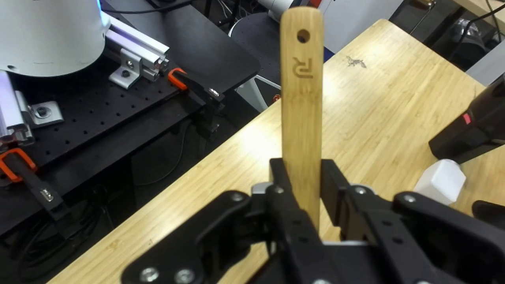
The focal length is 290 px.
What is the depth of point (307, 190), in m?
0.161
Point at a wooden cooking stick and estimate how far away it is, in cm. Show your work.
Pixel: (302, 47)
Edge pixels: (281, 118), (321, 118)
Apparent size = 321 - 281 = 40 px
True size ~ 2.1 cm
Depth = focal length * true size / apparent size = 290 * 2.1 / 40 = 15.2 cm
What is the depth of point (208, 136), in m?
0.542
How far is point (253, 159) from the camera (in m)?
0.341
